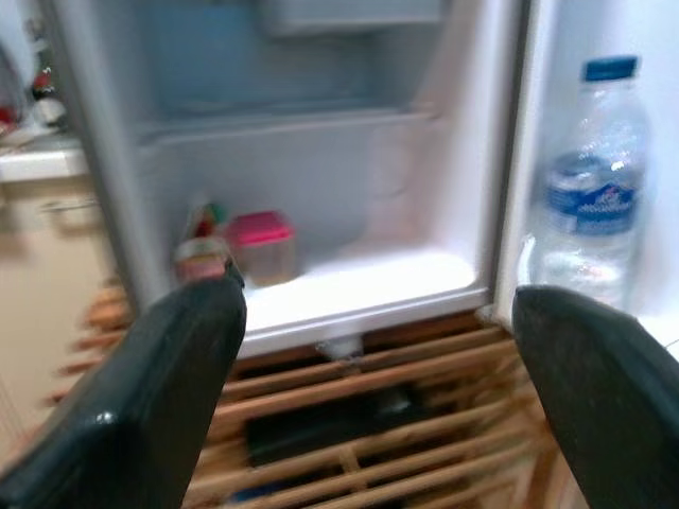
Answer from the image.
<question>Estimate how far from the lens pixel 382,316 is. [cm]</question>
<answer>47.9</answer>
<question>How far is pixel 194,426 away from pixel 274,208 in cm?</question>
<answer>51.5</answer>
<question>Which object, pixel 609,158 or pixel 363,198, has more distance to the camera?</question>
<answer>pixel 363,198</answer>
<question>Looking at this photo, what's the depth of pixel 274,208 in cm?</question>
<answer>57.6</answer>
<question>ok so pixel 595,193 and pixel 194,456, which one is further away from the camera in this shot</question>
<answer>pixel 595,193</answer>
